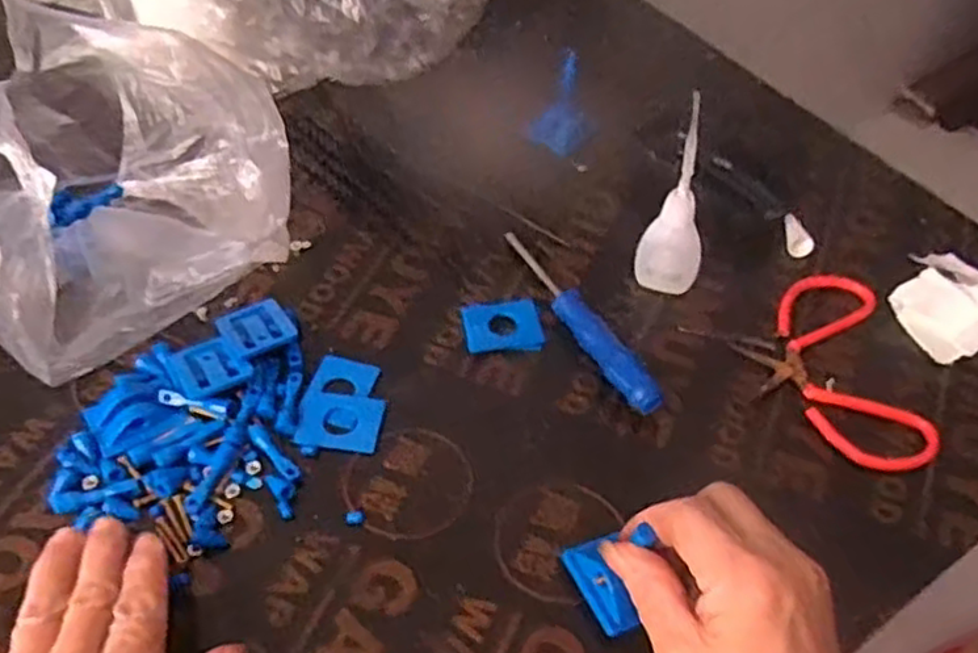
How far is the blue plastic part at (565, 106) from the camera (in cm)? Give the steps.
Opposite edges: (575, 51), (535, 144)
Real size parallel to the image plane ~ 6.7 cm
Size in the image = sqrt((575 - 535)**2 + (144 - 51)**2) = 101 px
Focal length ~ 830 px
Depth = focal length * real size / size in the image = 830 * 6.7 / 101 = 55.1 cm
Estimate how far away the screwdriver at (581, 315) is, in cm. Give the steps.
Opposite edges: (504, 235), (657, 409)
Real size parallel to the image plane ~ 12.9 cm
Size in the image = sqrt((657 - 504)**2 + (409 - 235)**2) = 232 px
Depth = focal length * real size / size in the image = 830 * 12.9 / 232 = 46.2 cm
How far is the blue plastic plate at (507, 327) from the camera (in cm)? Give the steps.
Opposite edges: (462, 332), (542, 323)
Real size parallel to the image plane ~ 4.5 cm
Size in the image = sqrt((542 - 462)**2 + (332 - 323)**2) = 81 px
Depth = focal length * real size / size in the image = 830 * 4.5 / 81 = 46.1 cm
